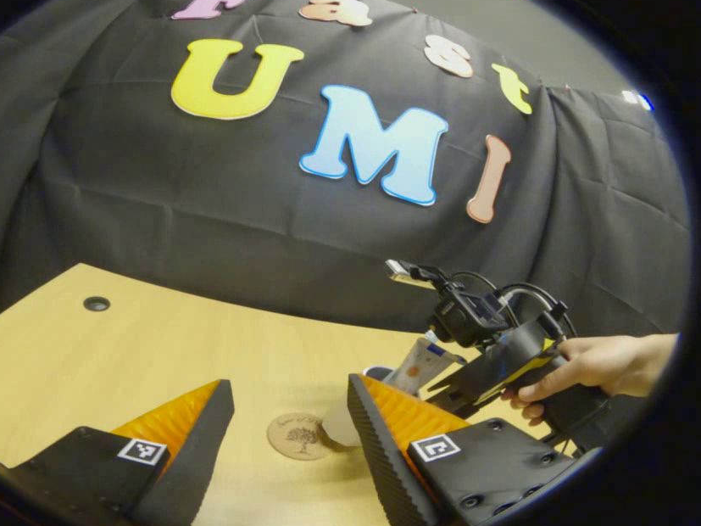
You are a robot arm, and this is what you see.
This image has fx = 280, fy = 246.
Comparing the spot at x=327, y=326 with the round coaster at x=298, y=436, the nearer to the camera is the round coaster at x=298, y=436.
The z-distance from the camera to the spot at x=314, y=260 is 0.751 metres.
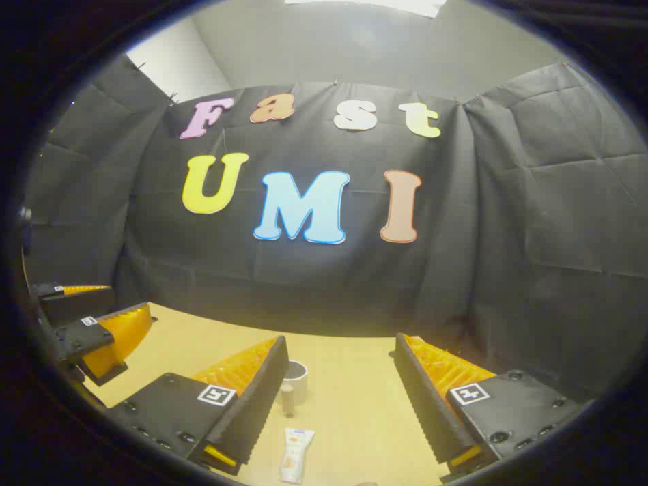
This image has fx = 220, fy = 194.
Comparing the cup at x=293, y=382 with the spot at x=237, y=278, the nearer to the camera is the cup at x=293, y=382.
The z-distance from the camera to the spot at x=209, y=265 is 0.791 metres.
